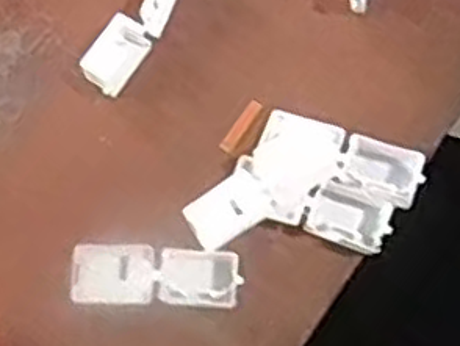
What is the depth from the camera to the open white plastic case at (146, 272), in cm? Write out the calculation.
Opposite edges: (71, 273), (243, 279)
Physical span across the view ≈ 5.8 cm
Span in pixels = √((243 − 71)² + (279 − 273)²) = 172 px
Focal length ≈ 910 px
Depth = focal length × physical span / span in pixels = 910 × 5.8 / 172 = 30.7 cm
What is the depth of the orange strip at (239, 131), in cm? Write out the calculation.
Opposite edges: (261, 103), (227, 154)
Physical span across the view ≈ 2.2 cm
Span in pixels = √((261 − 227)² + (154 − 103)²) = 61 px
Depth = focal length × physical span / span in pixels = 910 × 2.2 / 61 = 32.8 cm
